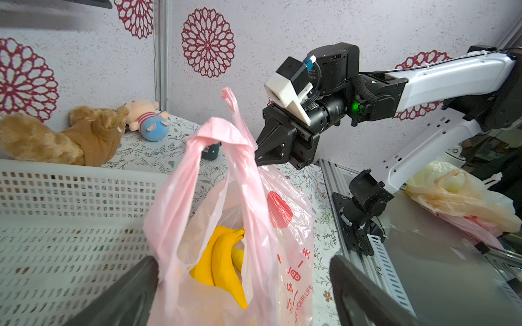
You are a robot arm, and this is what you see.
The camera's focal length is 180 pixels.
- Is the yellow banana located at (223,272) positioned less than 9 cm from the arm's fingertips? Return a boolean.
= false
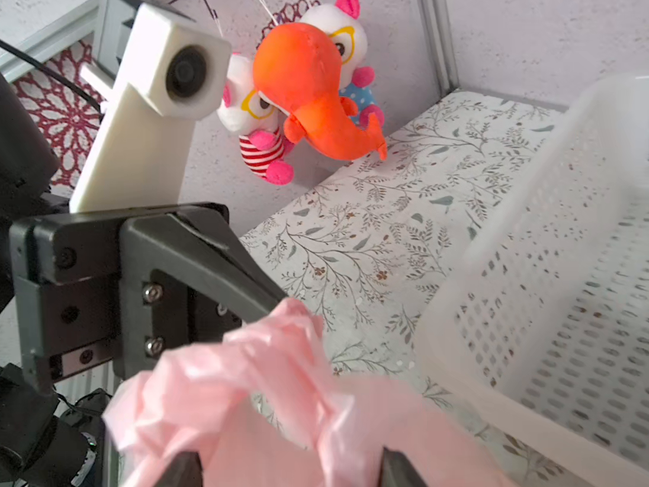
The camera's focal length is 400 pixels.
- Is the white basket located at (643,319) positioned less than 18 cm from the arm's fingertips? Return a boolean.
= false
